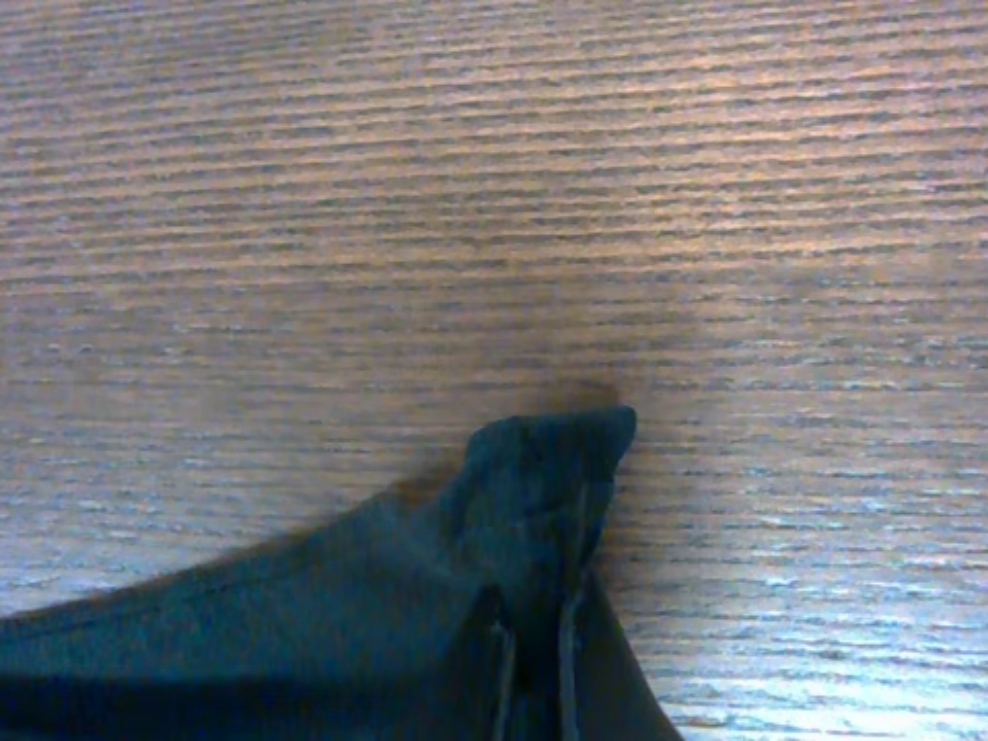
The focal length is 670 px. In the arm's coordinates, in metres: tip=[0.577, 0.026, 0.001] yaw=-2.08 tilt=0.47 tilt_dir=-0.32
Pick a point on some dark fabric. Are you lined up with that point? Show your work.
Dark fabric: at (410, 626)
Spot straight below the gripper: (516, 609)
Gap right in the picture ~ -0.017 m
Gap up in the picture ~ -0.005 m
Picture right, in the arm's axes = (cos(yaw), sin(yaw)) = (cos(-2.08), sin(-2.08)) = (-0.487, -0.873)
Picture up, in the arm's axes = (-sin(yaw), cos(yaw)) = (0.873, -0.487)
Move = gap right * picture right + gap up * picture up = -0.017 * (-0.487, -0.873) + (-0.005) * (0.873, -0.487) = (0.004, 0.017) m
Target = tip + move = (0.577, 0.026) + (0.004, 0.017) = (0.581, 0.043) m
Length of the move = sqrt(0.004**2 + 0.017**2) = 0.017 m
Lined up (within 0.02 m)? 0.017 < 0.02, so yes
